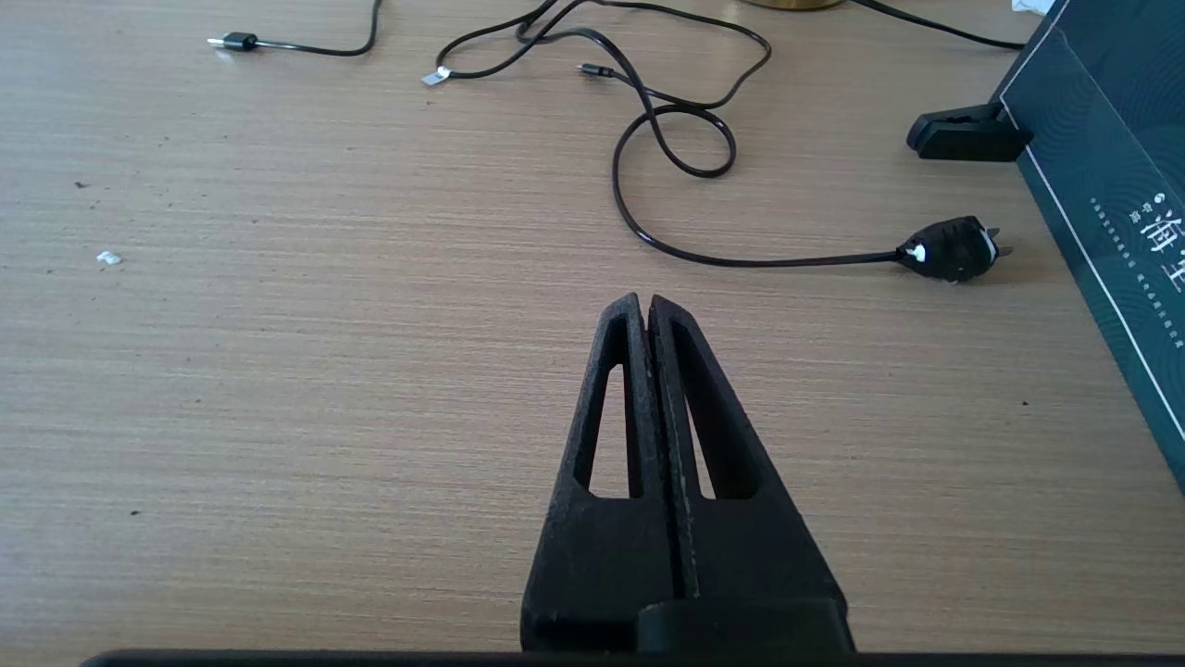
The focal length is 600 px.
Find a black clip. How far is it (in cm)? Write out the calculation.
Pixel: (967, 138)
Edges: (908, 132), (1028, 132)
Span in pixels = 1028 - 908 = 120 px
Real span ~ 7.6 cm
Depth = focal length * real span / span in pixels = 600 * 7.6 / 120 = 38.0 cm
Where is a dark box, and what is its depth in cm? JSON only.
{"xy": [1111, 186], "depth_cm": 32.9}
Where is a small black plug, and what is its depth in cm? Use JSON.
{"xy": [954, 250], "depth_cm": 33.5}
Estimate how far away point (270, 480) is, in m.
0.266
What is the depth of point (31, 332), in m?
0.297
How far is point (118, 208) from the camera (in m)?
0.342
